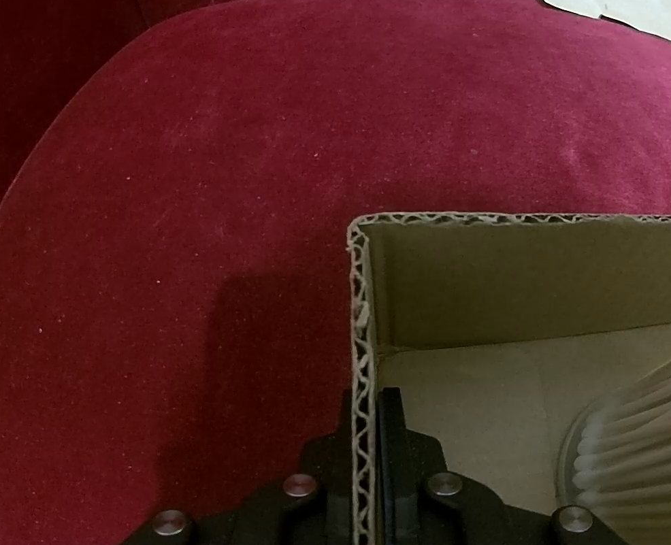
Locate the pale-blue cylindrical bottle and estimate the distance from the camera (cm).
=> no pale-blue cylindrical bottle in view
